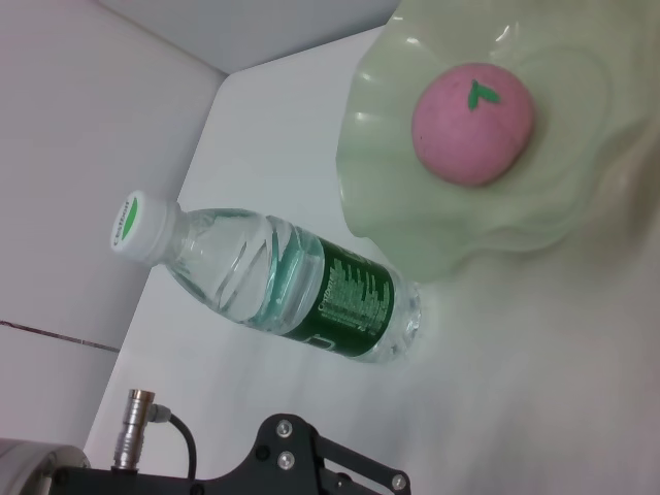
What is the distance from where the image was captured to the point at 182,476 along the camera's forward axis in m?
0.52

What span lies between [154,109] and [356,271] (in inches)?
18.36

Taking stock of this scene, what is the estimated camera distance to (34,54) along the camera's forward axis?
2.085 ft

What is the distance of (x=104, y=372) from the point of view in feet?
2.45

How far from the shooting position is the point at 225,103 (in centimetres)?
72.0

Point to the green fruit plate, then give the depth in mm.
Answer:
(413, 228), 354 mm

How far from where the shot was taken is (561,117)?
0.34m

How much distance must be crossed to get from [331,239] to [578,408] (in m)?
0.23

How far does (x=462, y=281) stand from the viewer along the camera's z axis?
361 millimetres

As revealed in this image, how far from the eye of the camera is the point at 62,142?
66.7 cm

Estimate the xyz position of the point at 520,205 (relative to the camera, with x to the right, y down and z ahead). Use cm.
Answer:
(10.1, -2.4, 34.3)

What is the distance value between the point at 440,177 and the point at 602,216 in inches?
3.57

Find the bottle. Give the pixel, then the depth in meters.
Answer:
(300,294), 0.319 meters

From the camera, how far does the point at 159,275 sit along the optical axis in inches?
27.24

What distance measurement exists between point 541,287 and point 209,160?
466mm

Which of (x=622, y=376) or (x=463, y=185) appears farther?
(x=463, y=185)

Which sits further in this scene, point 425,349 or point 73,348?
point 73,348

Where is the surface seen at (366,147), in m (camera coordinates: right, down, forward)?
(0.019, -0.065, 0.398)

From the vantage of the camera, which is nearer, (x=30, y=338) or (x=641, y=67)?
(x=641, y=67)

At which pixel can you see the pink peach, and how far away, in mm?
[473, 123], 326 mm
